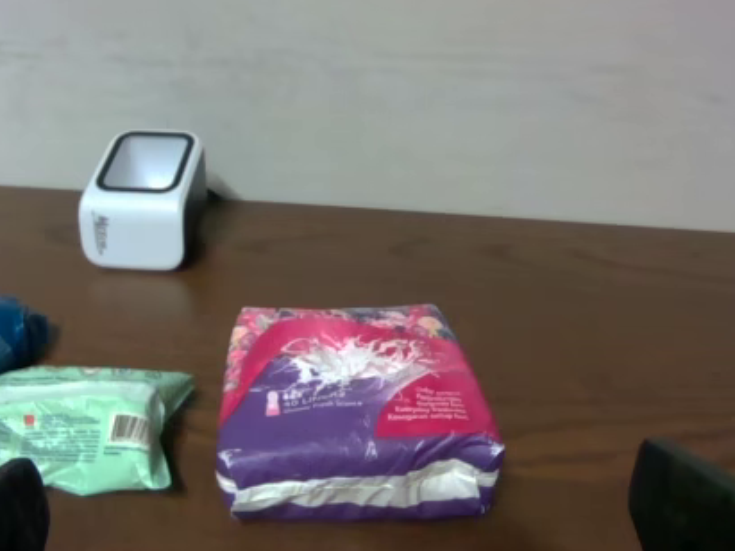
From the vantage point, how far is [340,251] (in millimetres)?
541

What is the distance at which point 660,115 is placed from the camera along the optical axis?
578 mm

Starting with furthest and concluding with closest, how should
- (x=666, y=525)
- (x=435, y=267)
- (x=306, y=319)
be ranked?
1. (x=435, y=267)
2. (x=306, y=319)
3. (x=666, y=525)

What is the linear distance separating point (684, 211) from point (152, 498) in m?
0.578

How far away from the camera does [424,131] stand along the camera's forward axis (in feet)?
1.945

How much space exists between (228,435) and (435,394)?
101 mm

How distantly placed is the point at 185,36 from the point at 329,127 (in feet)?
0.543

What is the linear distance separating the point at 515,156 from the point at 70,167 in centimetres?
48.0

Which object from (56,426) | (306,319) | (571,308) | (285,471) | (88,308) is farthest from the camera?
(571,308)

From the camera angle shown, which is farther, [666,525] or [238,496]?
[238,496]

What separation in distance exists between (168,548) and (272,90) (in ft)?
1.457

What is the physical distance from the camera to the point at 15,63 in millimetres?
574

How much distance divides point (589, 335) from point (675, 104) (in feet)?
0.899

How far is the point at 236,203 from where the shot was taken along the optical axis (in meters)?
0.627

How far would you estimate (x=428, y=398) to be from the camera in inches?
11.06

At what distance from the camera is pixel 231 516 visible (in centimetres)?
28.3

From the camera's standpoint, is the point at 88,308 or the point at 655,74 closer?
the point at 88,308

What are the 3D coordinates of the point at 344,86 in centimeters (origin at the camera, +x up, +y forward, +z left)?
(18.5, 57.5, 2.4)

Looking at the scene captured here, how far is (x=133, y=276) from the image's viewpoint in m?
0.481

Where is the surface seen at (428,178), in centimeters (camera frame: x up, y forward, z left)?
(10.1, 61.5, -6.2)

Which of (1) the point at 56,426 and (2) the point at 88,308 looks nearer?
(1) the point at 56,426

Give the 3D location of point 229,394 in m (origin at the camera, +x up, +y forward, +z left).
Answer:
(-0.060, 0.289, 0.070)

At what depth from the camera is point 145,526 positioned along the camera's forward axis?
273mm
